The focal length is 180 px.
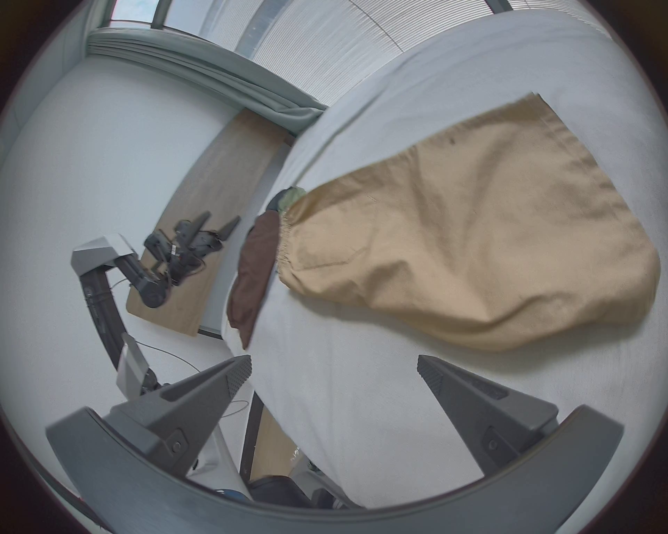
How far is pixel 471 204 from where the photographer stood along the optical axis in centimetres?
13.8

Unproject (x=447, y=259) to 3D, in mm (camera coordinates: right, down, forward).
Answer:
(99, -7, 141)

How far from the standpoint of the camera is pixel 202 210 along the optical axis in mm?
799

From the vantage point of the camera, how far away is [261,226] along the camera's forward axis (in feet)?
1.836

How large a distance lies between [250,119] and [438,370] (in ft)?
5.070

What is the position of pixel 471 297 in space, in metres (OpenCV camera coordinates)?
(0.092, 0.020, 0.102)

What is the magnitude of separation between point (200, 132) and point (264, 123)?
1.490ft

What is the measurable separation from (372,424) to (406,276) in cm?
15.1

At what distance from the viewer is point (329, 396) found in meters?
0.195

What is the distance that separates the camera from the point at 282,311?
1.179 feet

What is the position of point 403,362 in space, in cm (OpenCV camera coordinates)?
(6.6, 8.9, 15.1)

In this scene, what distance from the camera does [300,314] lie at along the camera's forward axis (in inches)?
12.10

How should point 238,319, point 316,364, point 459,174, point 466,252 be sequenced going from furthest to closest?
point 238,319 > point 316,364 > point 459,174 > point 466,252

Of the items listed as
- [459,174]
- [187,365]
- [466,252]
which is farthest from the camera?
[187,365]

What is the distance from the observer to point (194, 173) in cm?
77.1

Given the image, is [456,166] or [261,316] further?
[261,316]

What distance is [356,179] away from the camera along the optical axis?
10.75 inches

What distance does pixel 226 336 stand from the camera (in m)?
0.673

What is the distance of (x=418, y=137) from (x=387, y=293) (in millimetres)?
259

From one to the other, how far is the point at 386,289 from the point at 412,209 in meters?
0.107

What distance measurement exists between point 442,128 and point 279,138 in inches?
50.57

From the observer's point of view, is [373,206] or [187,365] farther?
[187,365]

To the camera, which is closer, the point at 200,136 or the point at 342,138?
the point at 342,138
